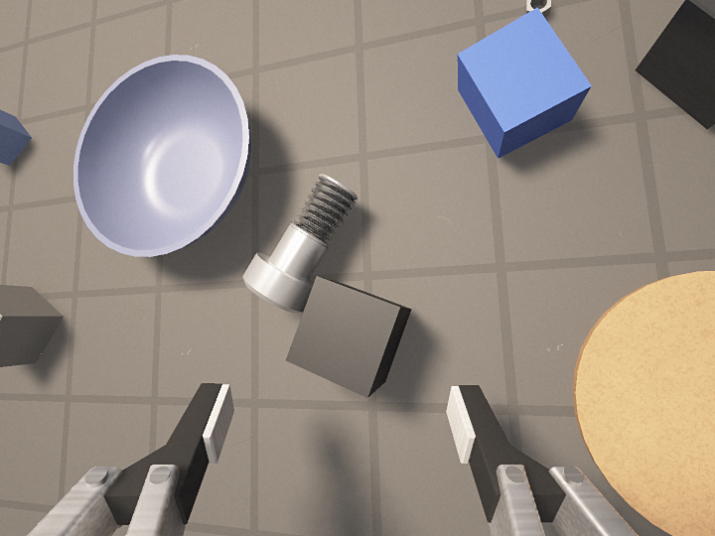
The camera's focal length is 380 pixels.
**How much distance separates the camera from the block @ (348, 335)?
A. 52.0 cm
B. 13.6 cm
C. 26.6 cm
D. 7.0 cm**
B

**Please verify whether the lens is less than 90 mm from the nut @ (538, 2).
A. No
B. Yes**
A

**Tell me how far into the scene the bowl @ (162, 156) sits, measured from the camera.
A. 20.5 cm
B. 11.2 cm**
A

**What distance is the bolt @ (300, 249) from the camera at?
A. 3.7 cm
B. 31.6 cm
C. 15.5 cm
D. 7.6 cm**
C

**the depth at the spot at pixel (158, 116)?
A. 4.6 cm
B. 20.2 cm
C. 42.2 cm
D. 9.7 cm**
B

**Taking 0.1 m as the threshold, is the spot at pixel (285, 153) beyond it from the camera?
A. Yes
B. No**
A

